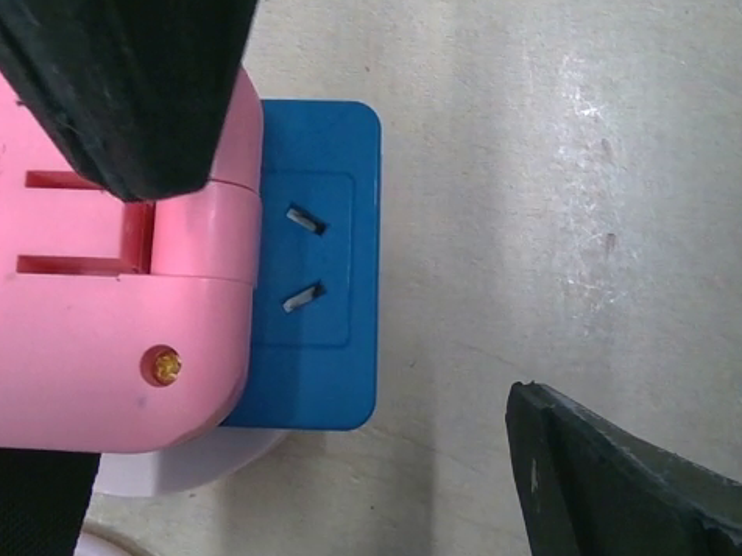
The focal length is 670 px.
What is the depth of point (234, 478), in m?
0.20
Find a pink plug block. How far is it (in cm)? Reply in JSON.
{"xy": [45, 270], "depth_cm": 9.9}
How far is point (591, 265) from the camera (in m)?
0.20
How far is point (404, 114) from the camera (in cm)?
21.2
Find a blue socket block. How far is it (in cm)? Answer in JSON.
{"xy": [310, 279], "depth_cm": 11.6}
